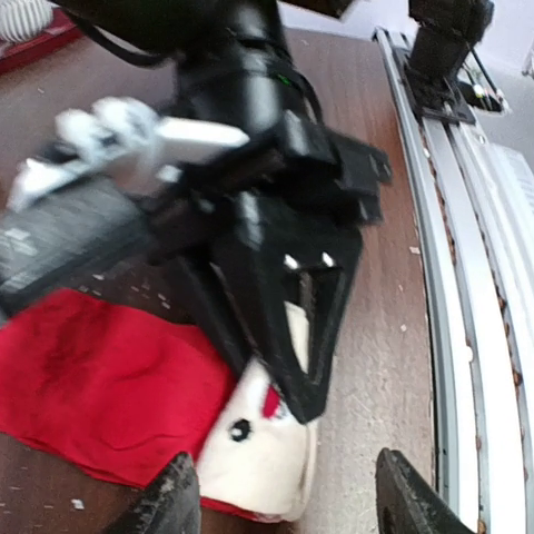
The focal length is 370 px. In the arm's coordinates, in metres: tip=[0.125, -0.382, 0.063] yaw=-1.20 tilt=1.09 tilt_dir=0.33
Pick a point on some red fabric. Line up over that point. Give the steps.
Red fabric: pixel (111, 388)
Where the gripper would land: (280, 480)
Error right in the image ≈ -0.073 m
Error up in the image ≈ 0.035 m
Image right, in the arm's axes = (cos(yaw), sin(yaw)) = (cos(-1.20), sin(-1.20)) = (0.362, -0.932)
Image up, in the arm's axes = (-sin(yaw), cos(yaw)) = (0.932, 0.362)
Move = error right × image right + error up × image up = -0.073 × (0.362, -0.932) + 0.035 × (0.932, 0.362) = (0.006, 0.081) m
New position = tip + move = (0.125, -0.382) + (0.006, 0.081) = (0.131, -0.301) m
Length of the move = √(0.006² + 0.081²) = 0.081 m
Lined up before moving (within 0.02 m)? 0.081 ≥ 0.02, so no
